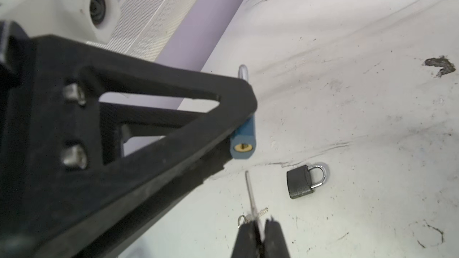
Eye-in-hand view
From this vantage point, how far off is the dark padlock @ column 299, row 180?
29.4 centimetres.
